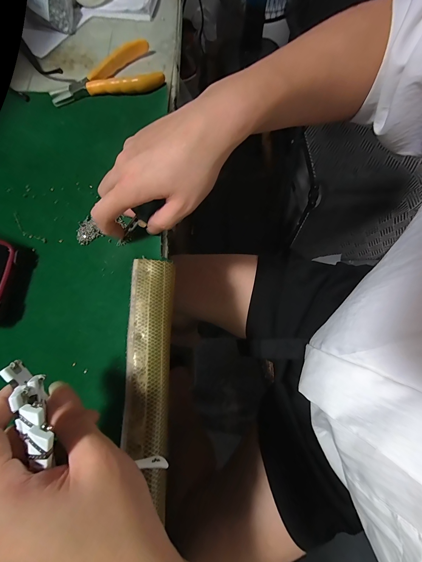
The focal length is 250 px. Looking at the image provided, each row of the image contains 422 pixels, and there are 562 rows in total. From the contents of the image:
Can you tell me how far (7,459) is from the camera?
12.4 cm

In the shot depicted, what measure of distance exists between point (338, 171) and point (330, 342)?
697 mm

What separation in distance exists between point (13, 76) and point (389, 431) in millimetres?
565

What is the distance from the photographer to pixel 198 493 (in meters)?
0.64

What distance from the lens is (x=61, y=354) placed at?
23.1 cm

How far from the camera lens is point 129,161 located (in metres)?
0.20

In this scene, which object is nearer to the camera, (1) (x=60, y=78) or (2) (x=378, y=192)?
(1) (x=60, y=78)

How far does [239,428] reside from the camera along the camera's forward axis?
0.91 m

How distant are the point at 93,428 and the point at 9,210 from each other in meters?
0.26

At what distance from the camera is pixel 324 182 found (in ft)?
2.43

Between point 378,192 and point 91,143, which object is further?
point 378,192

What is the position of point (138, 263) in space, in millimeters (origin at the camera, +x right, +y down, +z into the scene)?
(-73, -18, 249)

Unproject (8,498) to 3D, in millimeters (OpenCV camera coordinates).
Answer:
(-91, 97, 110)

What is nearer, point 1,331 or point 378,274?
point 378,274

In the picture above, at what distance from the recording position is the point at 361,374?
186 mm

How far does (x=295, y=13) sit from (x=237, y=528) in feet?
3.88

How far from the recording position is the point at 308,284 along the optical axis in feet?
1.30

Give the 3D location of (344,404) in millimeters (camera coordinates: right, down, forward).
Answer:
(101, 94, 186)

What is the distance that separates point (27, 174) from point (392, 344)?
39.4 cm

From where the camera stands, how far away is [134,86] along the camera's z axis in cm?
31.1

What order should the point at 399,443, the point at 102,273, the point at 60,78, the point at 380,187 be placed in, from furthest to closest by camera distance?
the point at 380,187 > the point at 60,78 > the point at 102,273 > the point at 399,443

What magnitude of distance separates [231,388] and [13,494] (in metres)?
0.95

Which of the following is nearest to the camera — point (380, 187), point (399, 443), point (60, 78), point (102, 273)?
point (399, 443)
